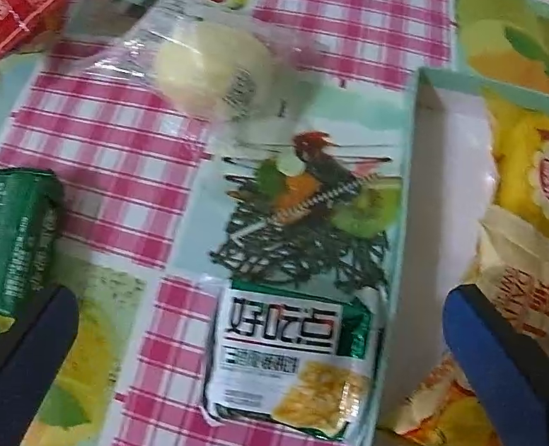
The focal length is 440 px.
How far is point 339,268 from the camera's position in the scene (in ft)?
0.64

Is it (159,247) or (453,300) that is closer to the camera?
(453,300)

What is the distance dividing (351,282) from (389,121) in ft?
0.29

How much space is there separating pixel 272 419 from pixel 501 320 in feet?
0.31

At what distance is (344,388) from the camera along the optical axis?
0.501ft

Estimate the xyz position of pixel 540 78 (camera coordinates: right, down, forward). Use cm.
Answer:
(16.8, -8.4, 22.4)

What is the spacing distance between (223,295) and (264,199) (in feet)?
0.19

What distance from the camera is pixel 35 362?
83 millimetres

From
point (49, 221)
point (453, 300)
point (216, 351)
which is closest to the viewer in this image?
point (453, 300)

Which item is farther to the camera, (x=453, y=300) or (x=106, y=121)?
(x=106, y=121)

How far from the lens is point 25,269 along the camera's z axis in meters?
0.17

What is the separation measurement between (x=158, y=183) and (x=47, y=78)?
0.11 m

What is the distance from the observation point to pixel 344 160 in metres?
0.21

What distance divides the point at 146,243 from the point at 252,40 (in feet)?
0.35

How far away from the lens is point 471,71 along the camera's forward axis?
225mm

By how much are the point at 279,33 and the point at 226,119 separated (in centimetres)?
6.3

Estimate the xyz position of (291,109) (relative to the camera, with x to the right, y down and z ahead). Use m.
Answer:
(0.009, -0.059, 0.221)

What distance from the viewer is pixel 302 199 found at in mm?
205

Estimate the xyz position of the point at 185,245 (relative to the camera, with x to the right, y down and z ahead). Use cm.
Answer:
(-4.1, 1.1, 19.8)

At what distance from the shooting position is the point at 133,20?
239mm

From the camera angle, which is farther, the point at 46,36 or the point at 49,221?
the point at 46,36

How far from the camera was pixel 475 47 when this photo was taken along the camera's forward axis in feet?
0.76

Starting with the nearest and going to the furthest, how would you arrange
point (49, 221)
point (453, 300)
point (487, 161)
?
1. point (453, 300)
2. point (49, 221)
3. point (487, 161)
